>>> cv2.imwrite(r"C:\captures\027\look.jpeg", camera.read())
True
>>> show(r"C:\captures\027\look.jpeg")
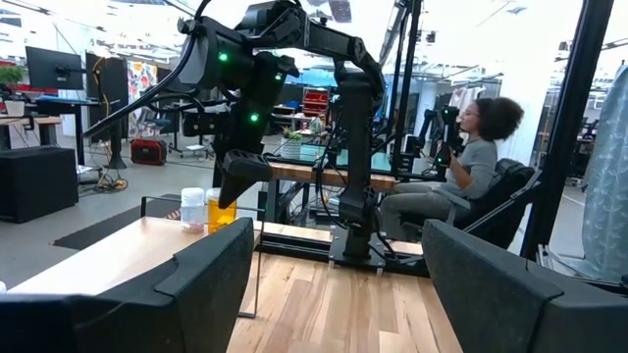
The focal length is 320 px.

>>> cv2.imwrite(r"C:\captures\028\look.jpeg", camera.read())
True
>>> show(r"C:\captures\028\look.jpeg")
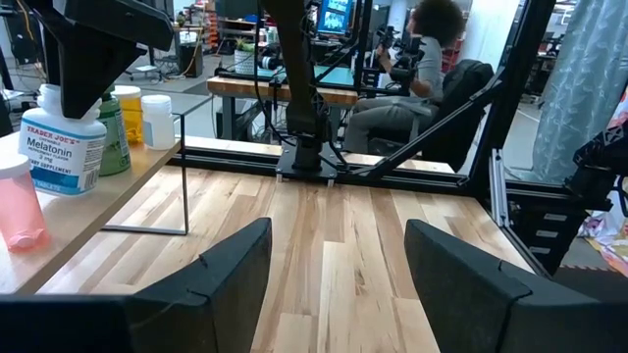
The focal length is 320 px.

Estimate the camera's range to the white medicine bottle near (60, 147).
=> 248 mm
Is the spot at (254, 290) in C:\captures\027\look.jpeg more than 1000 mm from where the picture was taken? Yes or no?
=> No
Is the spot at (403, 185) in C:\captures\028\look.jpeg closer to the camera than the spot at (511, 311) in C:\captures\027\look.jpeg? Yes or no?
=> No
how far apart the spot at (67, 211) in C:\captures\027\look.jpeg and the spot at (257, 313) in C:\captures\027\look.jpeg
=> 3512 mm
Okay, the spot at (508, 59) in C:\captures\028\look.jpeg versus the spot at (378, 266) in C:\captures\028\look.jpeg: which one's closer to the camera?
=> The spot at (378, 266) in C:\captures\028\look.jpeg
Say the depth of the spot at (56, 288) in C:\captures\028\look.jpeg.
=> 376 mm
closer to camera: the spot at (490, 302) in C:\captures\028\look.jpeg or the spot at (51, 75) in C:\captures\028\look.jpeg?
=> The spot at (490, 302) in C:\captures\028\look.jpeg
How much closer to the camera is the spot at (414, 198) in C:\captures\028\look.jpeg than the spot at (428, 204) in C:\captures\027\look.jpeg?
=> 983 mm
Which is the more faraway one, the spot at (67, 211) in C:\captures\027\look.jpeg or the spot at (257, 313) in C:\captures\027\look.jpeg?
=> The spot at (67, 211) in C:\captures\027\look.jpeg
